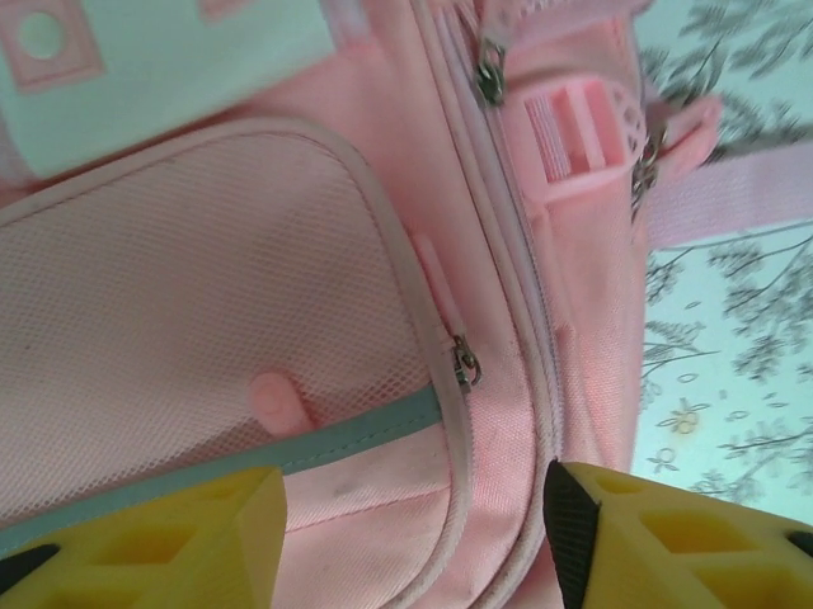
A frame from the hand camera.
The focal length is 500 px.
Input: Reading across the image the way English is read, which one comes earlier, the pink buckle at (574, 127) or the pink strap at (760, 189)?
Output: the pink buckle
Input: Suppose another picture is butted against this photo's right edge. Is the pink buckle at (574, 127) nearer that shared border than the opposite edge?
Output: yes
